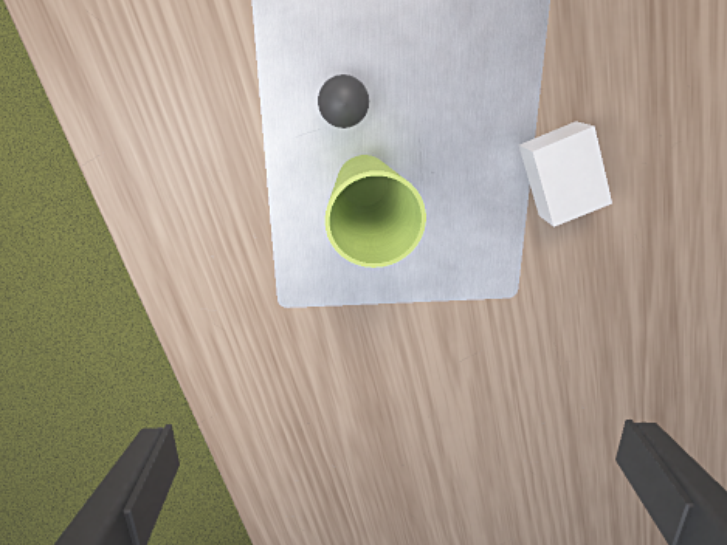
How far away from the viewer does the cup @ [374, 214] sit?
about 0.400 meters
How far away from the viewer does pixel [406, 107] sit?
about 0.391 meters
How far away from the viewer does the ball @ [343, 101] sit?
about 0.347 meters
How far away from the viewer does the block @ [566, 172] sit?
about 0.391 meters
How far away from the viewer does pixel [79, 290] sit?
about 1.355 meters
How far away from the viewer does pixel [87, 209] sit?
about 1.262 meters
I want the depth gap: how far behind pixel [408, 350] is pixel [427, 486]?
about 0.076 meters
